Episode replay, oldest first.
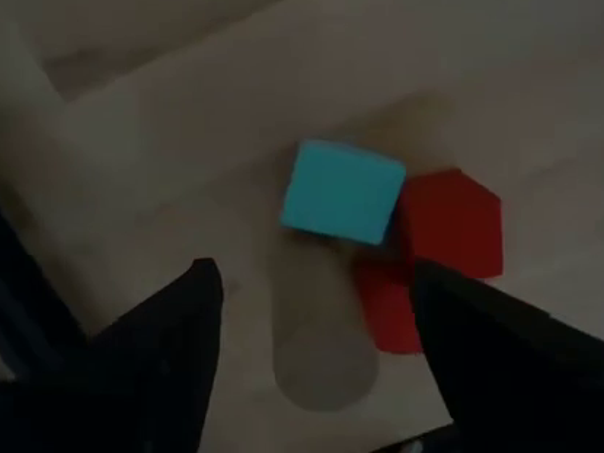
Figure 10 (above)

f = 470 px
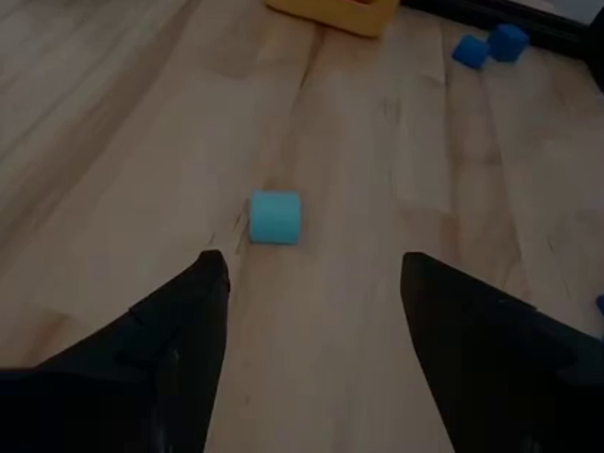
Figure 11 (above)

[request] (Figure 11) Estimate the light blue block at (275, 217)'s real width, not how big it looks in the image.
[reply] From the image, the width of the light blue block at (275, 217) is estimated at 3.0 centimeters.
